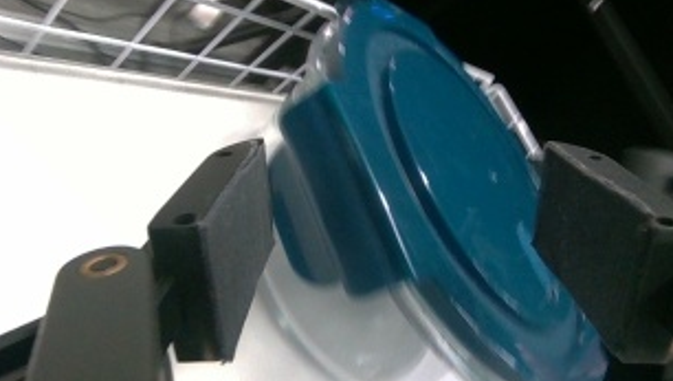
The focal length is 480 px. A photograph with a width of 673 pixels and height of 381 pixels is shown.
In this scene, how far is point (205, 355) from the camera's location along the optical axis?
0.080 meters

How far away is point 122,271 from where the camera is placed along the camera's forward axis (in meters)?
0.071

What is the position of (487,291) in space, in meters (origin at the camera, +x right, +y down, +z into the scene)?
(0.040, 0.027, 0.122)

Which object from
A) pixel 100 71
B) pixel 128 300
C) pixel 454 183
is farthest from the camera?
pixel 100 71

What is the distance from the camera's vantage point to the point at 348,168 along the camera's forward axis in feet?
0.357

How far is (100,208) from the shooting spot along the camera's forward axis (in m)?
0.137

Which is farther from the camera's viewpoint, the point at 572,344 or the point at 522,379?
the point at 572,344

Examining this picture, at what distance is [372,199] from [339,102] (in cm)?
2.4

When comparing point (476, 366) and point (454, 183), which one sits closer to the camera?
point (476, 366)

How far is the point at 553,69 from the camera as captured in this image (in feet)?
3.722

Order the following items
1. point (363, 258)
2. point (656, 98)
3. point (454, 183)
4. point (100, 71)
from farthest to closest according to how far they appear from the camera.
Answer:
point (656, 98), point (100, 71), point (454, 183), point (363, 258)

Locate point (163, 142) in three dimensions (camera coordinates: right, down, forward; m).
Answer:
(-0.057, -0.016, 0.163)

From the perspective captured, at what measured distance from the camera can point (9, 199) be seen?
0.404 ft

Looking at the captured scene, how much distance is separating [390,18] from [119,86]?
0.093 meters

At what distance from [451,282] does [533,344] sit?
0.124 feet

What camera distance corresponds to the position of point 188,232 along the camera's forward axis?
0.073m

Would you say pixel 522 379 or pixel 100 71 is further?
pixel 100 71

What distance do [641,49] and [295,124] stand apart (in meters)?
1.197

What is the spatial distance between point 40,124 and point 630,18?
4.061ft

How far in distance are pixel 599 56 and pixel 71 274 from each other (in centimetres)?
124.4

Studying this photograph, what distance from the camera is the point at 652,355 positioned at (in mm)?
80

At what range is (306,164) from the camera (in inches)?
4.31

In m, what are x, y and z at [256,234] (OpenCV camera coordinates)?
(-0.016, 0.009, 0.100)
